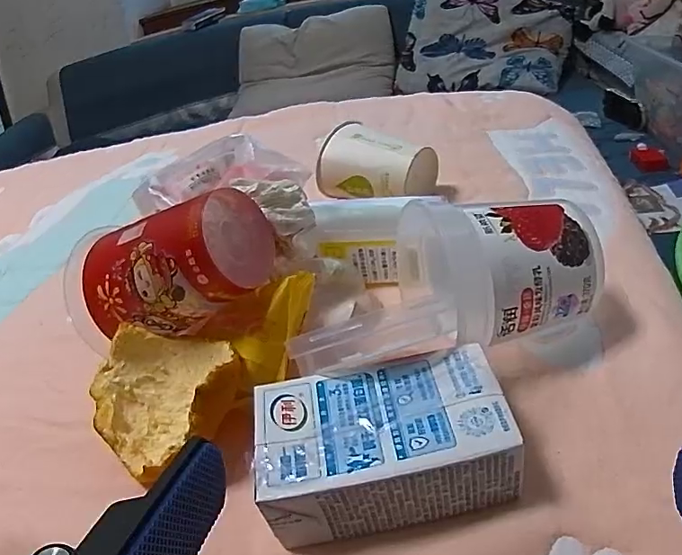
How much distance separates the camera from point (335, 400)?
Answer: 23 cm
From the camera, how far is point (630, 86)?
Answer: 139 cm
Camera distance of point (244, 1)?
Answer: 213 cm
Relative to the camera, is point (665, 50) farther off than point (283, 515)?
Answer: yes
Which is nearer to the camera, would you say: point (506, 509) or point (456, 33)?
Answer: point (506, 509)
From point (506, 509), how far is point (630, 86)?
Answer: 154 cm
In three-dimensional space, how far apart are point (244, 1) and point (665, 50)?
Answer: 167 cm
